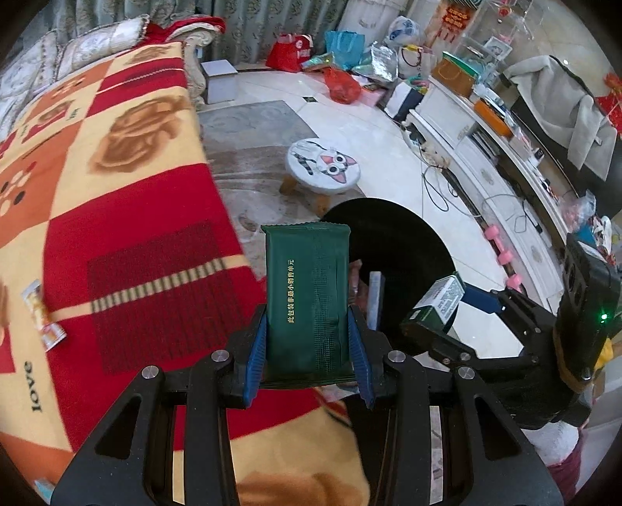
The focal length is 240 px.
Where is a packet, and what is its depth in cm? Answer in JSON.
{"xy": [307, 352], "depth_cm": 10.6}
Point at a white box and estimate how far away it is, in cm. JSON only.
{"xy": [221, 74], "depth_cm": 97.0}
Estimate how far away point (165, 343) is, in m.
0.156
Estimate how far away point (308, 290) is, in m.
0.113
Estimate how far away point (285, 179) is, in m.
0.878
